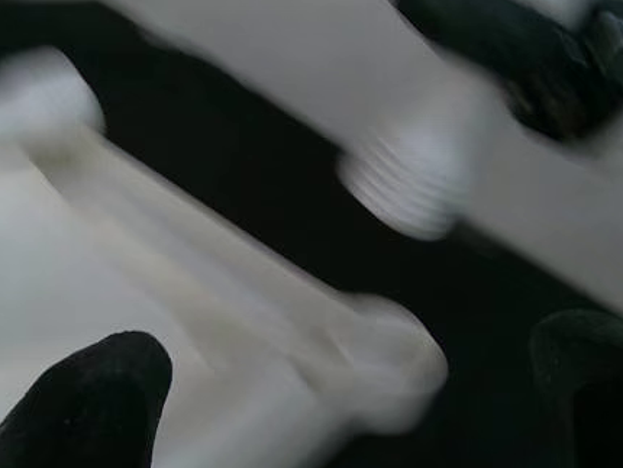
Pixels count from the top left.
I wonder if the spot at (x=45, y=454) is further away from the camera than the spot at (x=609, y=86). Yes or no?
No.
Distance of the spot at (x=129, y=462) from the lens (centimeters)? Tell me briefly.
Somewhere near 7.9 cm.
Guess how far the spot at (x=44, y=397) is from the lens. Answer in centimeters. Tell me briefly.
Somewhere near 7.1 cm.
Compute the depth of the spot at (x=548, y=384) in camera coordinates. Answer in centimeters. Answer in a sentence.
It's 9.3 cm away.
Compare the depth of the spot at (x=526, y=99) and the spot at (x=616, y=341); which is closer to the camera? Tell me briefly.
Looks like the spot at (x=616, y=341).
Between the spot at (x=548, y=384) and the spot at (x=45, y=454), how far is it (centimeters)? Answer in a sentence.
That's roughly 7.3 cm.
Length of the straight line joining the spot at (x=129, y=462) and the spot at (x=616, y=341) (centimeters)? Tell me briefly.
Just about 6.9 cm.
